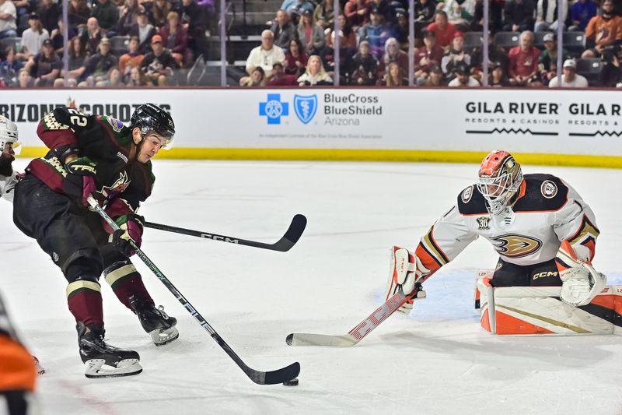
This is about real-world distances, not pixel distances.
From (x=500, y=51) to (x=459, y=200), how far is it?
11276 millimetres

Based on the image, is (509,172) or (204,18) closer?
(509,172)

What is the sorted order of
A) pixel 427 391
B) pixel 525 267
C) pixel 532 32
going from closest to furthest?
1. pixel 427 391
2. pixel 525 267
3. pixel 532 32

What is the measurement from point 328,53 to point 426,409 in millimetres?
13734

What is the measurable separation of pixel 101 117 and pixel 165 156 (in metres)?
12.8

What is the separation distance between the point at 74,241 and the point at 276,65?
13.0m

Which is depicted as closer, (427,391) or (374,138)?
(427,391)

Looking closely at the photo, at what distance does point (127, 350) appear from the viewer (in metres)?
6.30

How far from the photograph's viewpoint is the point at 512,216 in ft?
22.9

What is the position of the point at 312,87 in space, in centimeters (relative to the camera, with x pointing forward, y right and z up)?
(1891, 2, 119)

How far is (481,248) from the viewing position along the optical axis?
420 inches

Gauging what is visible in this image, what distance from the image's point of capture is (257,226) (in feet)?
38.7

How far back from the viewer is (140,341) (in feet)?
23.3

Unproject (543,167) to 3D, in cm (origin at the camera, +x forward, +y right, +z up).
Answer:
(1772, 216, 38)

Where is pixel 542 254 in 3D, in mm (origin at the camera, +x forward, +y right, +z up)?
(7219, 877, -180)

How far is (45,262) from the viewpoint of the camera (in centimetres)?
984

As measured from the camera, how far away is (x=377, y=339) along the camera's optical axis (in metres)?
7.13

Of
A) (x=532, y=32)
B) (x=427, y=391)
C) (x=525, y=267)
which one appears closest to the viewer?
(x=427, y=391)

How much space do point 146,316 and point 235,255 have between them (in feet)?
10.4

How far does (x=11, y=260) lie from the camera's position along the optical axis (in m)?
9.91

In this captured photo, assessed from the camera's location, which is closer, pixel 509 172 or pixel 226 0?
pixel 509 172

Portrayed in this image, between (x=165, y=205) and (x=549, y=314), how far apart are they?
7.01 m

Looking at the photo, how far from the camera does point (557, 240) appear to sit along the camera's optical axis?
7.20 m
